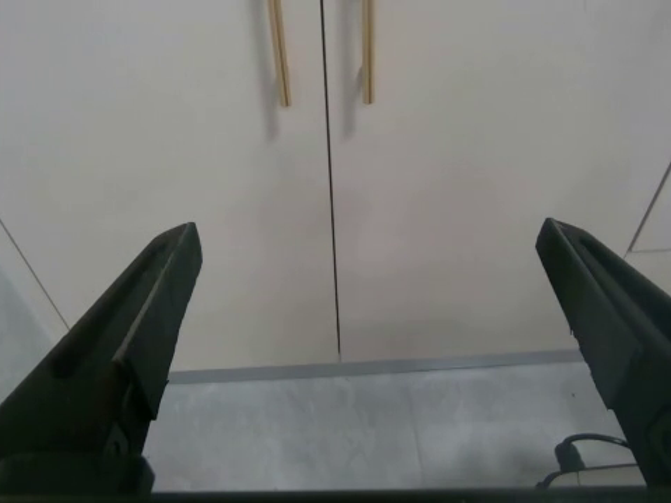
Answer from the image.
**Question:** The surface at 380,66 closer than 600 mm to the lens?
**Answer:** Yep.

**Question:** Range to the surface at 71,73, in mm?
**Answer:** About 425 mm.

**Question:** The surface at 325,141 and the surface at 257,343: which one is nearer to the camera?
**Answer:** The surface at 325,141.

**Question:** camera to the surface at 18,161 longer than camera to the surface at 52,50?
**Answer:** Yep.

